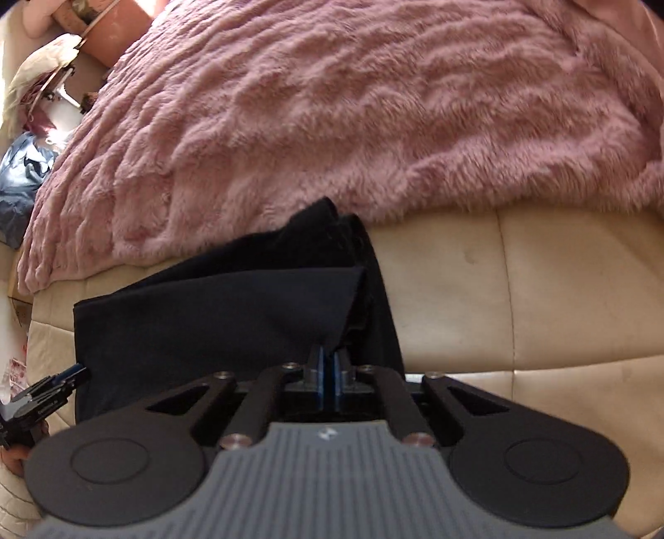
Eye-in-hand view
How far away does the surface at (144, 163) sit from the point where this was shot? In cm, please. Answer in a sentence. From the lens, the surface at (144, 163) is about 31.0 cm away.
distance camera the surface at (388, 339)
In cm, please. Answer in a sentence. From the lens, the surface at (388, 339) is about 18.4 cm away.
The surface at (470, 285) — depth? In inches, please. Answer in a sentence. The surface at (470, 285) lies at roughly 7.8 in from the camera.
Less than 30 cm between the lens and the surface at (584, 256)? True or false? True.
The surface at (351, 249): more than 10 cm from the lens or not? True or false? True.
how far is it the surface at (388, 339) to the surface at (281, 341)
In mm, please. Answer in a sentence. The surface at (281, 341) lies at a distance from the surface at (388, 339) of about 67 mm.
